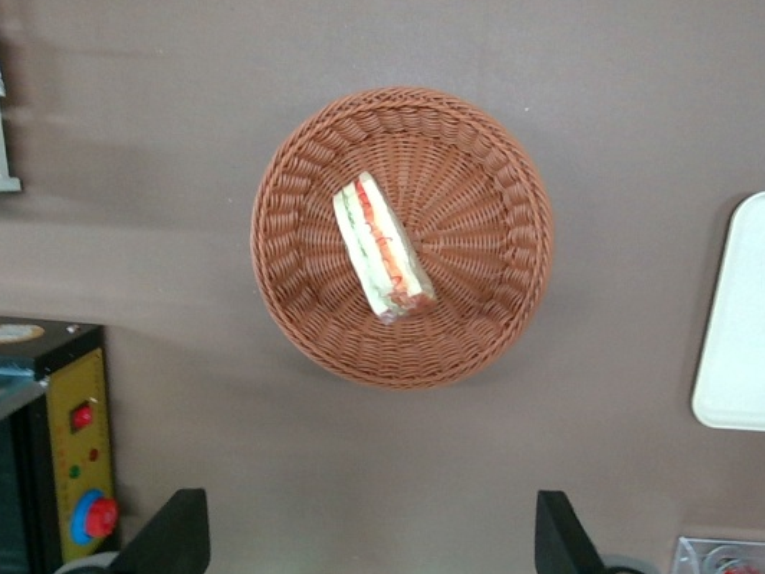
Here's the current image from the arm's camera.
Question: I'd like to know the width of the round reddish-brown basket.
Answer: That'd be about 29.1 cm.

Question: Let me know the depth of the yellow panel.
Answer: 58.8 cm or so.

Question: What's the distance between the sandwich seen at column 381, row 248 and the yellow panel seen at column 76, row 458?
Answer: 40.1 cm

